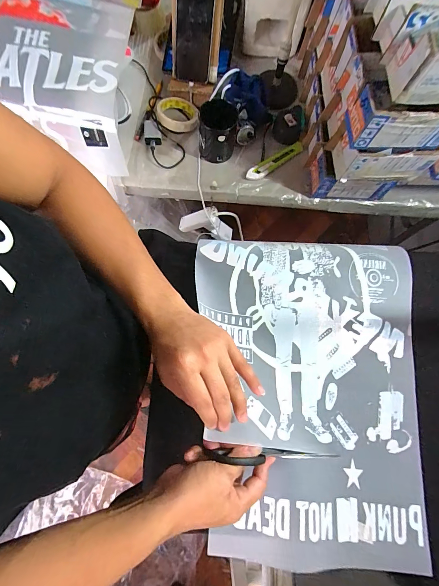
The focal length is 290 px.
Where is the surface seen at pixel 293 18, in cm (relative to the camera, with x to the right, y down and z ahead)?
(17.0, -63.2, 65.4)

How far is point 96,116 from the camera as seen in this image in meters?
0.53

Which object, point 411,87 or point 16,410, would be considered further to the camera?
point 411,87

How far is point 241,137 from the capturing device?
66.3cm

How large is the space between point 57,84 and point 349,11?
1.722 ft

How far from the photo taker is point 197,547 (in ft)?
3.69

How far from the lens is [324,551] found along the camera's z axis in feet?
1.20

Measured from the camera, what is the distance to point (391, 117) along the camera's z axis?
1.382 ft

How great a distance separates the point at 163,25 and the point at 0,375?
1016 millimetres

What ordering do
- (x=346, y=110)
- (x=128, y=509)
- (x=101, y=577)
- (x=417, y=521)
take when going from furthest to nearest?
(x=346, y=110), (x=417, y=521), (x=128, y=509), (x=101, y=577)

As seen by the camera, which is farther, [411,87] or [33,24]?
[33,24]

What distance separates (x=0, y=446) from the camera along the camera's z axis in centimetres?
20.4

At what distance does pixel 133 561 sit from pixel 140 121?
0.80m

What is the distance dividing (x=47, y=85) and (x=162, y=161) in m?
0.25

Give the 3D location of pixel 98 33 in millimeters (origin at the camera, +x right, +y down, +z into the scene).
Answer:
(-241, -518, 558)

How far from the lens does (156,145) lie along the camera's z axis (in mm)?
672

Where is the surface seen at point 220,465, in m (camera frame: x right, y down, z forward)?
(0.000, 0.184, 0.313)

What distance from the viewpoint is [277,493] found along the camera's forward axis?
0.38 m

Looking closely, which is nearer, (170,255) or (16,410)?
(16,410)

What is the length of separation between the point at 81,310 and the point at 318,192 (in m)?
0.55

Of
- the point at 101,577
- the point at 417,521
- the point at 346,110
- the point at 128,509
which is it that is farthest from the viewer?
the point at 346,110

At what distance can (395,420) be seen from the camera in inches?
16.29

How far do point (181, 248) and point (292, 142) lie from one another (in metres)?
0.41
